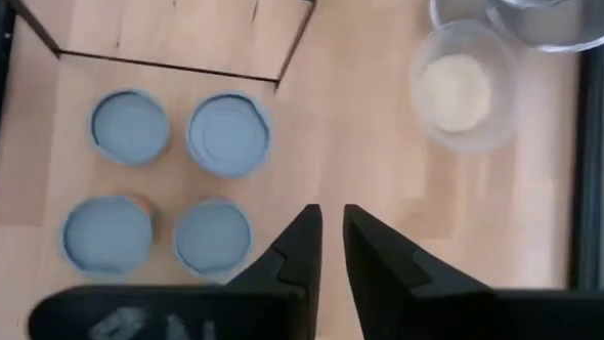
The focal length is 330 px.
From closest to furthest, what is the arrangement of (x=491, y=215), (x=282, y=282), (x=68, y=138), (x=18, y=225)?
(x=282, y=282), (x=68, y=138), (x=18, y=225), (x=491, y=215)

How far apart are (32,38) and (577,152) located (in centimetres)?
70.4

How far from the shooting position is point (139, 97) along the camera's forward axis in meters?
0.27

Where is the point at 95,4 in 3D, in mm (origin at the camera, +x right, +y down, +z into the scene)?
(-216, -173, 337)

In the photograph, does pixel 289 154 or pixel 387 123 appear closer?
pixel 289 154

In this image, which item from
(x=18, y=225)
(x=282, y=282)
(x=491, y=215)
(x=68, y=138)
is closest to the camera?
(x=282, y=282)

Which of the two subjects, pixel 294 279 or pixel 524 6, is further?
pixel 524 6

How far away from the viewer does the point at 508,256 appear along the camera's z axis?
0.46 metres

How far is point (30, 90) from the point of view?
32.1 centimetres

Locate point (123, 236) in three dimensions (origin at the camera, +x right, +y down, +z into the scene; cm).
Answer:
(-13.4, 5.0, 24.6)

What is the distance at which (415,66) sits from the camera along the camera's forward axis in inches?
15.65

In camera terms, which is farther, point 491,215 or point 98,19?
point 491,215

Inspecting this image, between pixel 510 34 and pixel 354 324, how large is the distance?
0.41 meters

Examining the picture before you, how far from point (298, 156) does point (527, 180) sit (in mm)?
334

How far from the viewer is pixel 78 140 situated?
0.946 feet

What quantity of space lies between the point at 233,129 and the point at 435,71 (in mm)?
301

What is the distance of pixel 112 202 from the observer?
24.5 centimetres

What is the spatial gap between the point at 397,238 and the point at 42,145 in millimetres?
375

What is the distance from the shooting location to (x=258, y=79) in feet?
1.25

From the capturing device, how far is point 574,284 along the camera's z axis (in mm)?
476

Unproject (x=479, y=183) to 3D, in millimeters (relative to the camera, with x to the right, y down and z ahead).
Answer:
(240, 19, 449)

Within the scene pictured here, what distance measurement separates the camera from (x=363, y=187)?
0.41 metres

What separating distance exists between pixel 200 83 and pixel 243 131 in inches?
4.06
